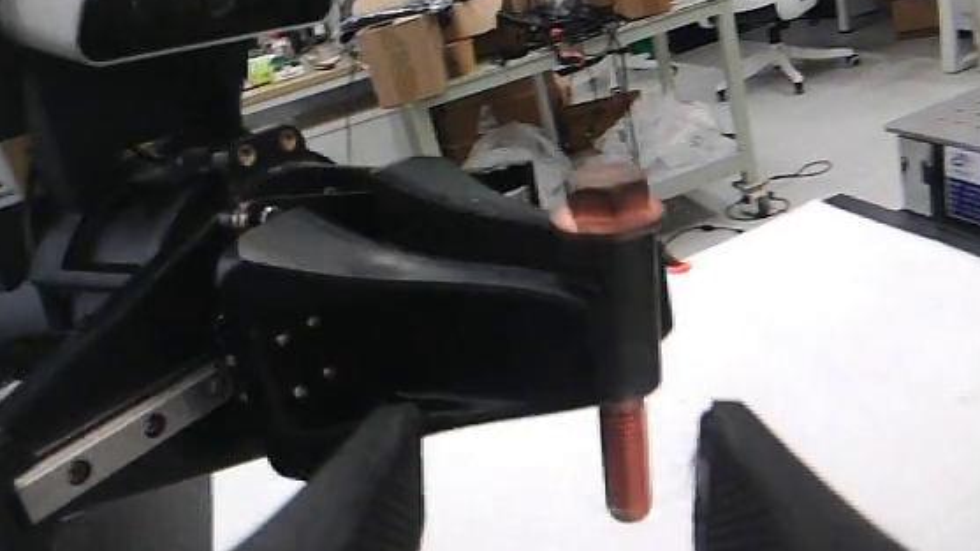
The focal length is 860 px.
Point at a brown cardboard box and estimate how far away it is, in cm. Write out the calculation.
Pixel: (402, 50)
Endpoints: (395, 22), (417, 99)
Size in pixels = sqrt((417 - 395)^2 + (99 - 22)^2) = 80 px
Real size: about 19.7 cm
Depth = focal length * real size / size in pixels = 860 * 19.7 / 80 = 211.8 cm
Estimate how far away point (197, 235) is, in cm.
17.0
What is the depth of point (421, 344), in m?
0.15
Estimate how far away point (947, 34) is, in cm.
307.6
